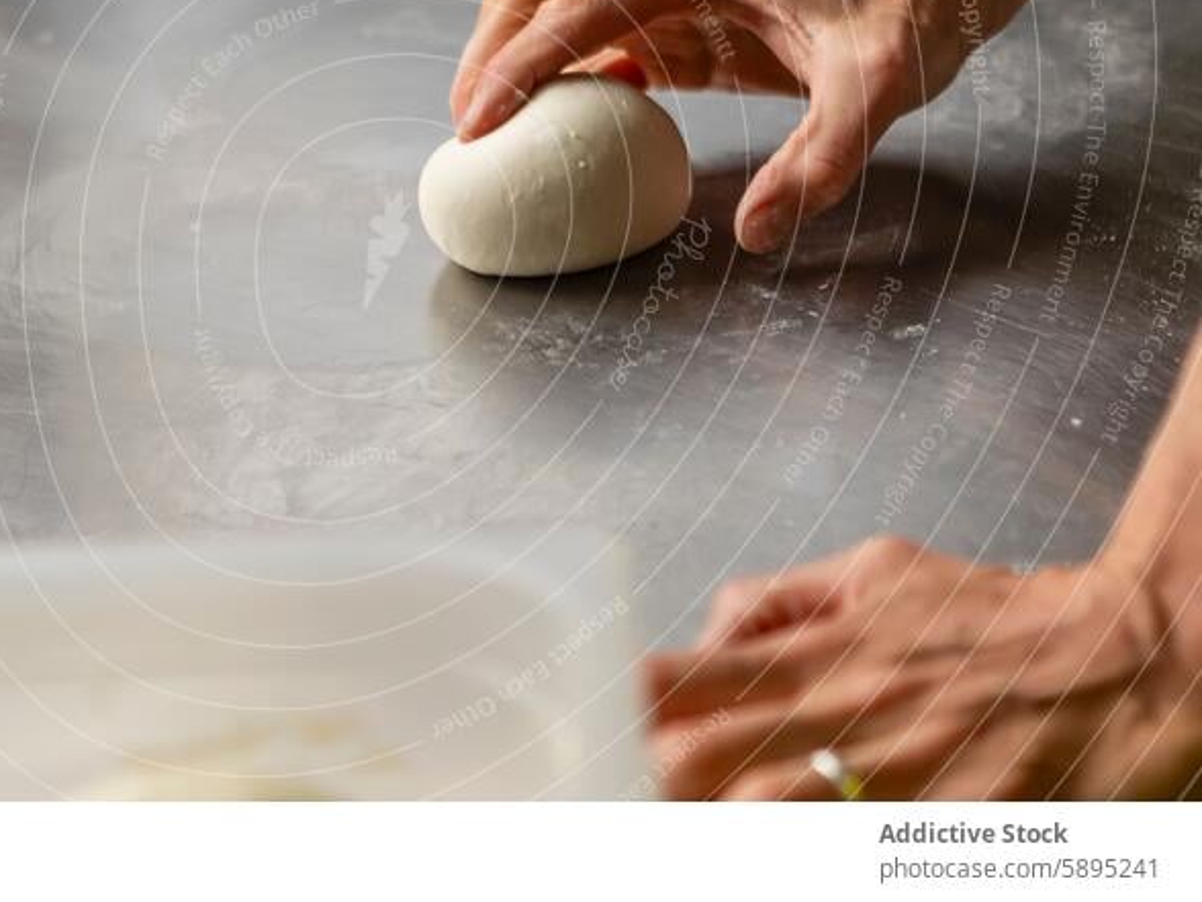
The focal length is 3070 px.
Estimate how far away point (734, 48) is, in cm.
105.3
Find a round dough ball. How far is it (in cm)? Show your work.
Location: (559, 183)
Opposite edges: (424, 223), (683, 146)
Span in the image = sqrt((683 - 424)^2 + (223 - 146)^2) = 270 px
Real span ≈ 8.5 cm
Distance from the camera = focal length * real span / span in the image = 3070 * 8.5 / 270 = 96.6 cm
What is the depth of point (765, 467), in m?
0.891
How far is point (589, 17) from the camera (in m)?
0.999
